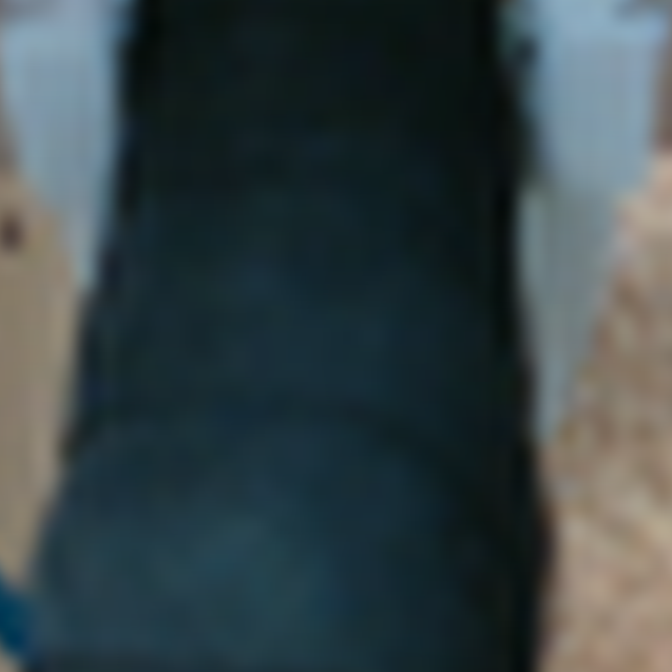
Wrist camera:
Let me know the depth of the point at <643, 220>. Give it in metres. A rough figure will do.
Maybe 0.33 metres.
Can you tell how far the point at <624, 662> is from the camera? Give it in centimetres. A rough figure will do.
Estimated at 28 centimetres.
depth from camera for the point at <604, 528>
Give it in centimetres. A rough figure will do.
The camera is 29 centimetres from the point at <604, 528>.
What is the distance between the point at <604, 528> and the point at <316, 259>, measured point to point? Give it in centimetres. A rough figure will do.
About 15 centimetres apart.
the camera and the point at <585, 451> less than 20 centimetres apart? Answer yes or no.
No
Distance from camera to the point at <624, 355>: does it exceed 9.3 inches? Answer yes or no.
Yes
